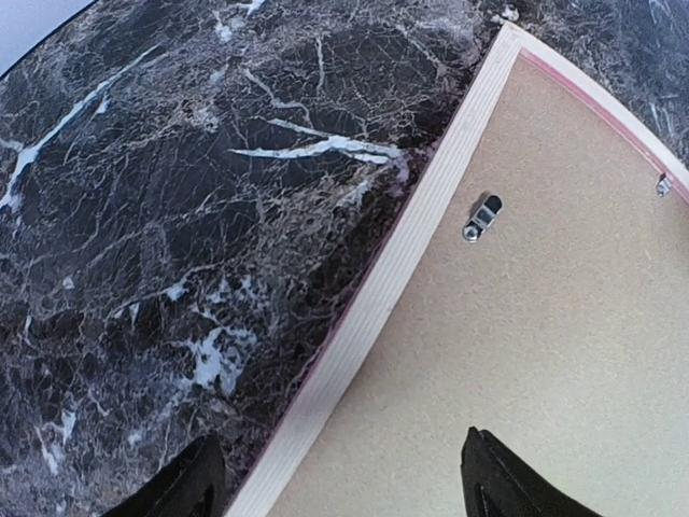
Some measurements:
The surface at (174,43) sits 17 centimetres from the camera.
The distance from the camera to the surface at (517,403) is 14 centimetres.
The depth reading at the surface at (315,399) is 14 centimetres.
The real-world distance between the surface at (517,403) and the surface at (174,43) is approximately 25 centimetres.
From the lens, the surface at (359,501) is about 13 centimetres away.
